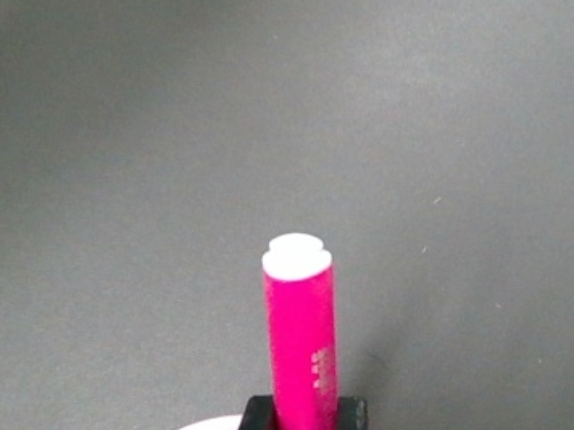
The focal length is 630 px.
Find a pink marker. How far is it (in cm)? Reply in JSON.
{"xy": [299, 263], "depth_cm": 13.2}
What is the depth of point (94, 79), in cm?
31.5
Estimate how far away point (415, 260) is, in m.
0.302
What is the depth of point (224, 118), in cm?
31.6
